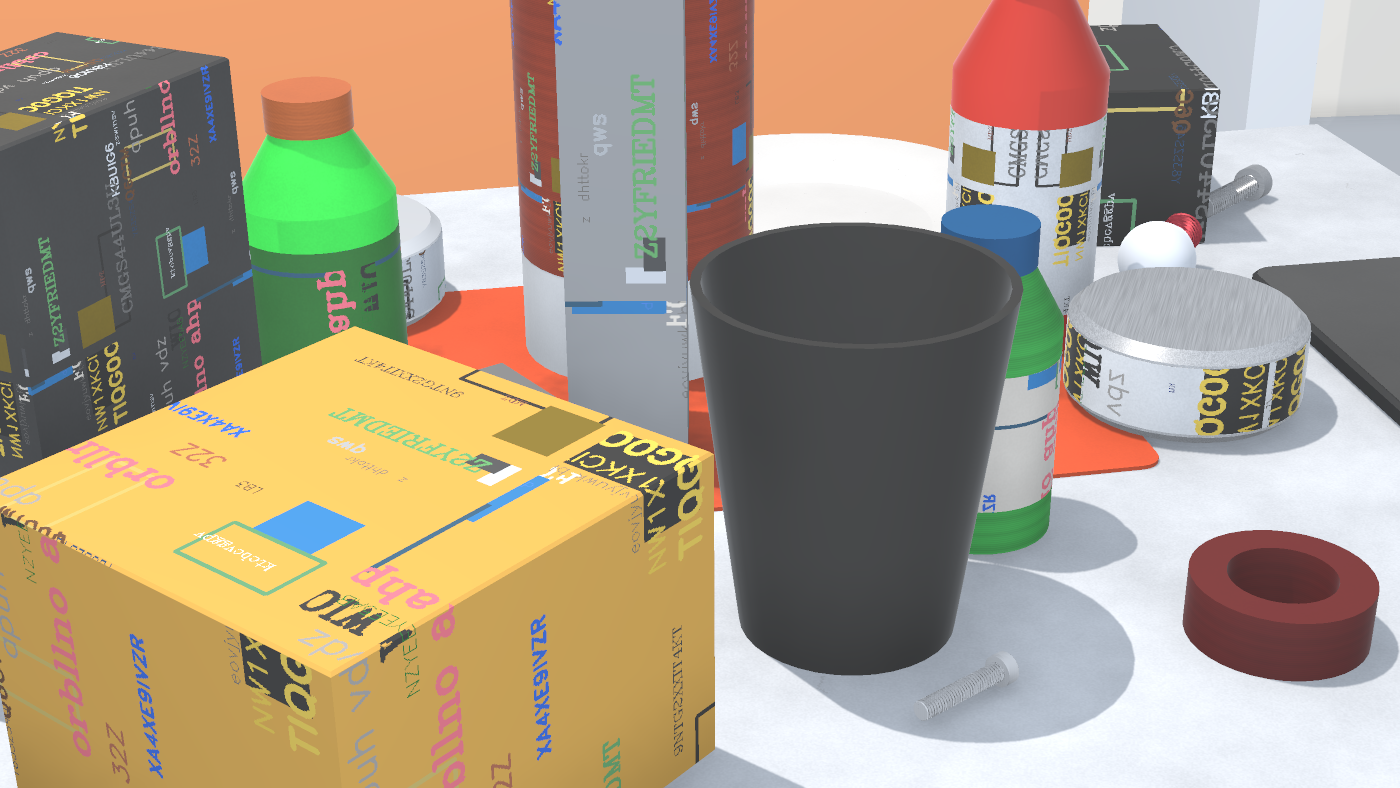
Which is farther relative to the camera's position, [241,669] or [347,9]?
[347,9]

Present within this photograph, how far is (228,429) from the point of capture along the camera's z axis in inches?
20.67

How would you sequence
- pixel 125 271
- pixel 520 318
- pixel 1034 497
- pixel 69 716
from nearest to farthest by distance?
pixel 69 716 < pixel 125 271 < pixel 1034 497 < pixel 520 318

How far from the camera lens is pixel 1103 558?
643mm

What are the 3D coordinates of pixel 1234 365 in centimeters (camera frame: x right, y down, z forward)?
(18.1, -1.0, 69.5)

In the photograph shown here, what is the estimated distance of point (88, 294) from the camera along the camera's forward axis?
1.775ft

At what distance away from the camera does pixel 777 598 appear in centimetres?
57.8

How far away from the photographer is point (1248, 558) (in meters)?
0.610

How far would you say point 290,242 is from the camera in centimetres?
68.2

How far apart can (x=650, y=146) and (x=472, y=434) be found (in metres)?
0.163

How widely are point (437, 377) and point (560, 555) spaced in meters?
0.098

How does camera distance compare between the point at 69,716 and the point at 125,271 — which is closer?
the point at 69,716

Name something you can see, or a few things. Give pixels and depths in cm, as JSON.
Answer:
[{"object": "bulb", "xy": [1161, 244], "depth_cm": 81.4}, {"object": "bolt", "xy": [1241, 189], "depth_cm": 91.9}]

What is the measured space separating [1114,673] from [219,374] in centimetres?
27.2

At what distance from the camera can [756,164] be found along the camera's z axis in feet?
3.120

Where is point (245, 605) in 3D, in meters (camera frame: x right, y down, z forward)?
(-0.099, 0.046, 0.447)

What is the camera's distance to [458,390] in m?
0.545

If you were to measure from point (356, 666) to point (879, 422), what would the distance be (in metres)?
0.169
